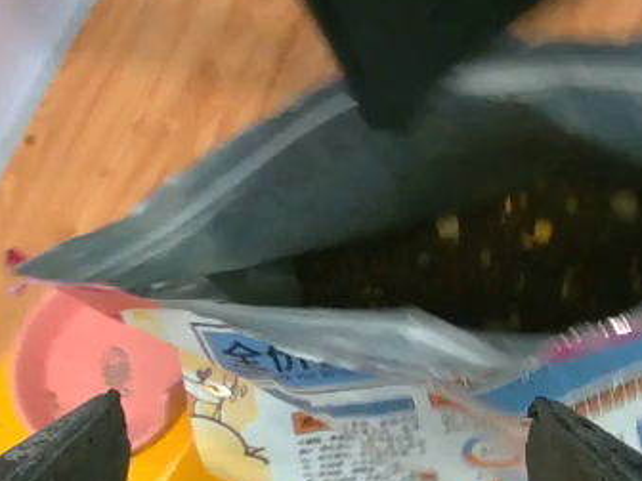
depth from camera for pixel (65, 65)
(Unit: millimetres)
Pixel (65, 65) sits about 713 millimetres away.

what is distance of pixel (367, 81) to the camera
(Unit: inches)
8 inches, roughly.

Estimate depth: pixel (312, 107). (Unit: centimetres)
Depth: 25 centimetres.

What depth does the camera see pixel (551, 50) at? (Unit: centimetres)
About 24 centimetres from the camera.

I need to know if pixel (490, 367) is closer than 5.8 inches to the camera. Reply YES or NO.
NO

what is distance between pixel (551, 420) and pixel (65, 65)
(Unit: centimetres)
The distance is about 66 centimetres.

